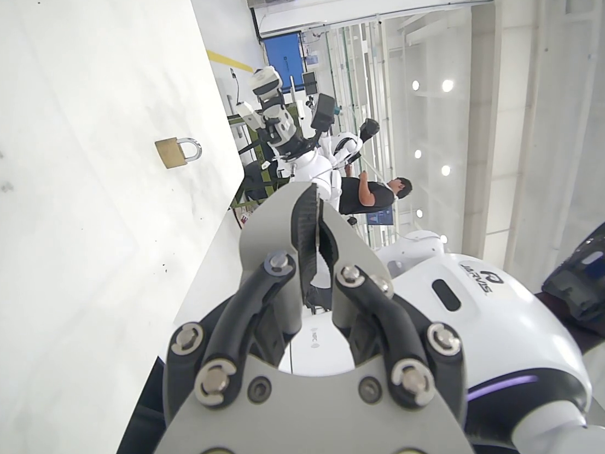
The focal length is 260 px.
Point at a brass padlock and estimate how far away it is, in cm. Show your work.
Pixel: (170, 151)
Opposite edges: (176, 138), (182, 164)
Size in pixels = sqrt((182 - 176)**2 + (164 - 138)**2) = 27 px
Real size ~ 4.2 cm
Distance = focal length * real size / size in pixels = 260 * 4.2 / 27 = 40.4 cm
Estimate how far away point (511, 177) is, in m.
3.46
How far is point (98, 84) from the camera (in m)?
0.29
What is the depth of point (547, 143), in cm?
281.6
